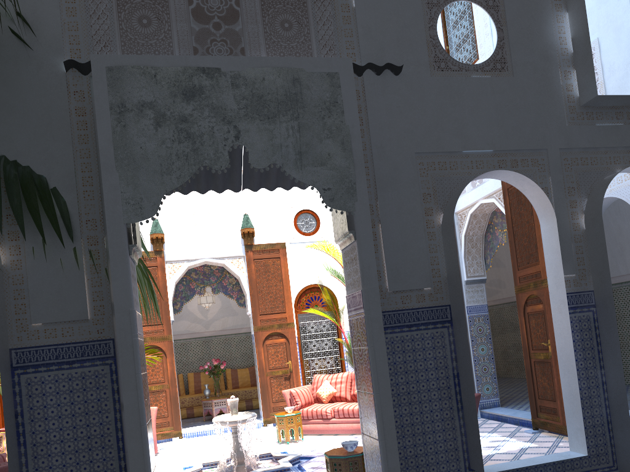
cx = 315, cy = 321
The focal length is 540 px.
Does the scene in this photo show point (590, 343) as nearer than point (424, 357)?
No

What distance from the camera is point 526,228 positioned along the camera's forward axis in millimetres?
4861

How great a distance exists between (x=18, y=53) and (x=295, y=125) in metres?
1.41

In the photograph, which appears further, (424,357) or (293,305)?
(293,305)

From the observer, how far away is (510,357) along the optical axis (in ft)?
31.1

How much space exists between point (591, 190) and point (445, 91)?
1104 mm

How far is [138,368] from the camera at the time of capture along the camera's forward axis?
2.40 metres

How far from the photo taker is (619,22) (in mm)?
3787

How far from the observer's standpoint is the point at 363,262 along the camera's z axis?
8.78 ft

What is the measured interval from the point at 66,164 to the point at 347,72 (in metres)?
1.48

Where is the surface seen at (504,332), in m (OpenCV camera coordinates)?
(3.37, 0.21, 9.61)

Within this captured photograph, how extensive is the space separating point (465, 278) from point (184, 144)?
4406 mm

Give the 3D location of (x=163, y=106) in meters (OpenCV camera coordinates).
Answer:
(-0.70, -1.00, 2.51)

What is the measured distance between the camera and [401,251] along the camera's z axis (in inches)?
119

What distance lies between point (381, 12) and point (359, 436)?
13.7 ft

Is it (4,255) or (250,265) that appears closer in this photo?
(4,255)

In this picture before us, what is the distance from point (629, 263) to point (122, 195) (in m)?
6.48

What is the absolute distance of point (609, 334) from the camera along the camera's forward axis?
3.20 metres

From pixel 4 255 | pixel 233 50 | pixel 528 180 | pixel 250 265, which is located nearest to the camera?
pixel 4 255

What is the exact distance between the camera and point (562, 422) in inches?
182

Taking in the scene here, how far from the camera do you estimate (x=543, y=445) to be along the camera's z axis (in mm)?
4541

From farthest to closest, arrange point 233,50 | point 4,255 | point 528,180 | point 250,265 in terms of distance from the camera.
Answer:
1. point 250,265
2. point 528,180
3. point 233,50
4. point 4,255

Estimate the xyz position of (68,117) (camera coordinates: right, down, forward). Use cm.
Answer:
(-122, -101, 268)
